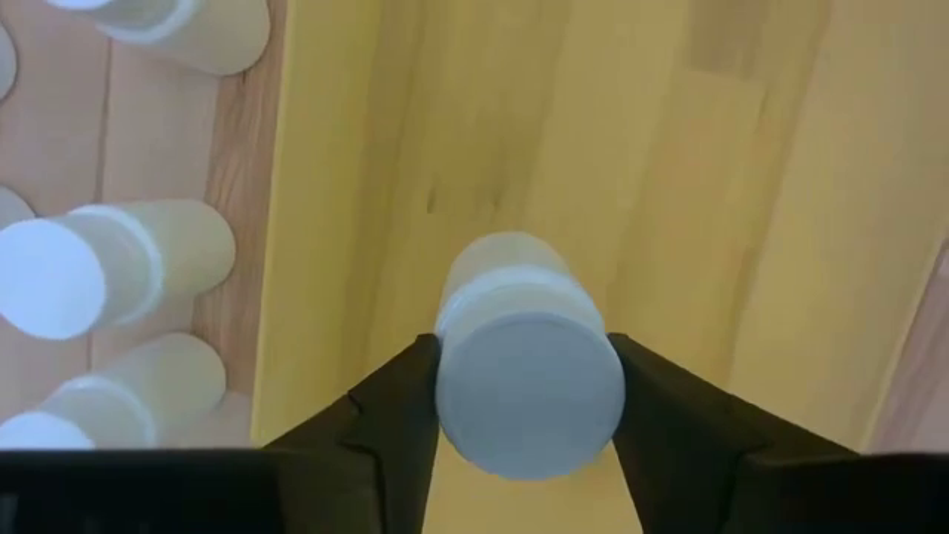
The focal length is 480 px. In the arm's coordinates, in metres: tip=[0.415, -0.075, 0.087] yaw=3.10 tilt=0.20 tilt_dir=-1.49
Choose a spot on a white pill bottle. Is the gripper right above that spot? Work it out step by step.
White pill bottle: pixel (522, 377)
Where the gripper would land: (522, 351)
Error right in the picture ≈ -0.002 m
Error up in the picture ≈ 0.002 m
Picture right, in the arm's axes = (cos(yaw), sin(yaw)) = (cos(3.10), sin(3.10)) = (-0.999, 0.042)
Picture up, in the arm's axes = (-sin(yaw), cos(yaw)) = (-0.042, -0.999)
Move = error right × picture right + error up × picture up = -0.002 × (-0.999, 0.042) + 0.002 × (-0.042, -0.999) = (0.002, -0.002) m
Target = tip + move = (0.415, -0.075) + (0.002, -0.002) = (0.417, -0.077) m
Length of the move = √(0.002² + (-0.002)²) = 0.003 m
Lined up (within 0.02 m)? 0.003 < 0.02, so yes
